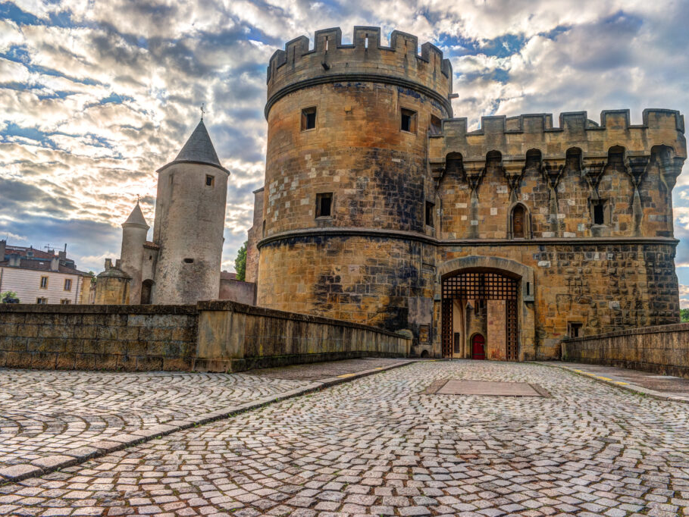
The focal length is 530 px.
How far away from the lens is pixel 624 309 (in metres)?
18.6

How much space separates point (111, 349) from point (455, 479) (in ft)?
20.0

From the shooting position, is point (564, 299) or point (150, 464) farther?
point (564, 299)

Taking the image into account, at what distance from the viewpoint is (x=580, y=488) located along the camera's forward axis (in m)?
2.80

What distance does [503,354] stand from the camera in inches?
1243

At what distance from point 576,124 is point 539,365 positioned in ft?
33.8

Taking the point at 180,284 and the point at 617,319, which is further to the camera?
the point at 180,284

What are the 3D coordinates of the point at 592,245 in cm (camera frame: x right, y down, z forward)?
(889, -45, 1903)

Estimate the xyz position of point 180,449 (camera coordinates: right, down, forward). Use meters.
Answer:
(-1.04, 1.21, 3.40)

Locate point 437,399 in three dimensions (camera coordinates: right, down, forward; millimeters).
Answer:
(1051, 1583, 5999)

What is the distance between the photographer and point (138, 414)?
14.2 ft

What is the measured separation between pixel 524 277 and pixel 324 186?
7.85 m

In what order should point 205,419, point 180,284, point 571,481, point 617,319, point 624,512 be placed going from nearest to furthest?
1. point 624,512
2. point 571,481
3. point 205,419
4. point 617,319
5. point 180,284

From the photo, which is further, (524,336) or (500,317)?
(500,317)

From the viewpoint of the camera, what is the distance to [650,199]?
62.7ft

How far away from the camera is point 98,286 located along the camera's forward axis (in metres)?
26.4

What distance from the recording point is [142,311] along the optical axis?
757cm

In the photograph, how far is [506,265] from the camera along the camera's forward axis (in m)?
19.2

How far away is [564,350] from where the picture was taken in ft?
60.5

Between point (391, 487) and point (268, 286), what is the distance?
1764 cm

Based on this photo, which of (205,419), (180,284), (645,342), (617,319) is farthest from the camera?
(180,284)

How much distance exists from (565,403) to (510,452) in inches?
102

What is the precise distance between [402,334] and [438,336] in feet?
5.63
